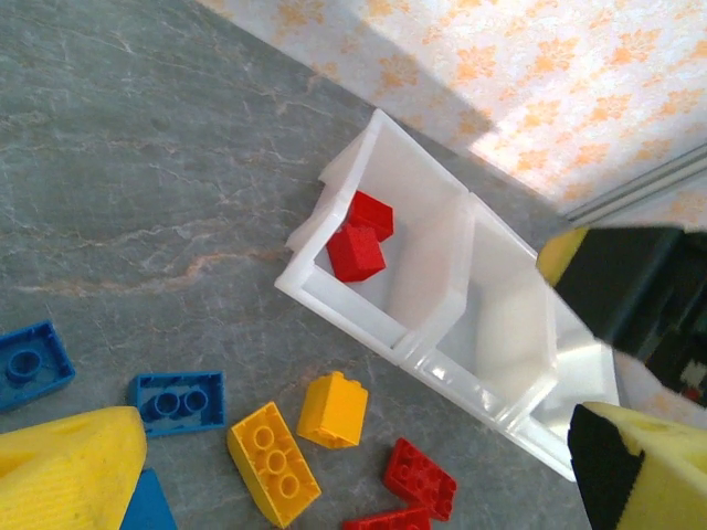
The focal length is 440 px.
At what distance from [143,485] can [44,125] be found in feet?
0.75

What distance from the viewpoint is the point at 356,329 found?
325mm

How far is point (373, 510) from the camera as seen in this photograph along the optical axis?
1.016 ft

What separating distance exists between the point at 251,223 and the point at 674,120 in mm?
643

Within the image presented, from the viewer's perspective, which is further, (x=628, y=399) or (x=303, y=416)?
(x=628, y=399)

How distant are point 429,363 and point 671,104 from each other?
550 millimetres

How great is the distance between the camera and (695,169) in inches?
26.37

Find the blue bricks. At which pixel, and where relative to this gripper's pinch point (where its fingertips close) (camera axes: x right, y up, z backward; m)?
[175, 399], offset (-0.097, -0.039, -0.146)

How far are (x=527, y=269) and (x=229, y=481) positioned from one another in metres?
0.35

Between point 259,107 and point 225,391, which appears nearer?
point 225,391

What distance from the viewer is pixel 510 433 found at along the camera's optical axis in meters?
0.39

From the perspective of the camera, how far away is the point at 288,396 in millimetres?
305

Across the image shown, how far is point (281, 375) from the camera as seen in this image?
1.010ft

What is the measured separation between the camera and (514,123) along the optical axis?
614 millimetres

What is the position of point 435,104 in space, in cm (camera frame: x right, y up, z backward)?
(11.7, 21.6, -57.7)

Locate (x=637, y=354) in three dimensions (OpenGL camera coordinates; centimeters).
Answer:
(12.5, -3.8, -18.6)

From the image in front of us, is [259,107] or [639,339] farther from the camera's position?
[259,107]

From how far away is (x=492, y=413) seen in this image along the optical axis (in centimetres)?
37.4
